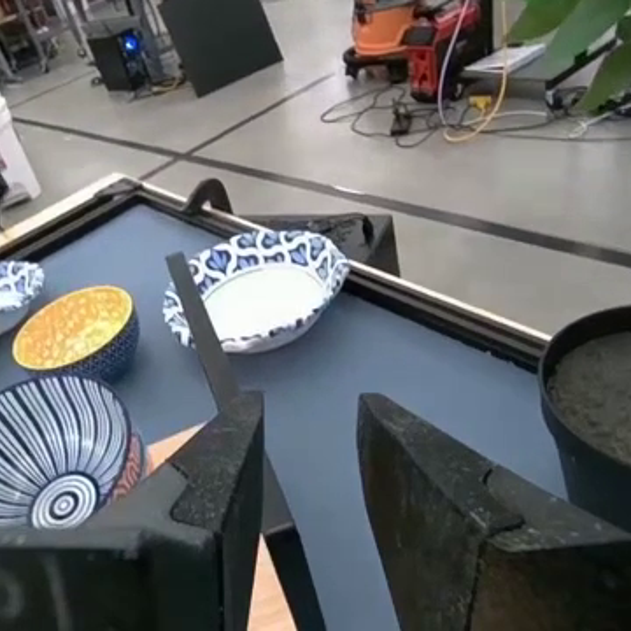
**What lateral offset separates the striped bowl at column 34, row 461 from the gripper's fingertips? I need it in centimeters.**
15.0cm to the left

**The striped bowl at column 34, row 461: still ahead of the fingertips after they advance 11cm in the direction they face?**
yes

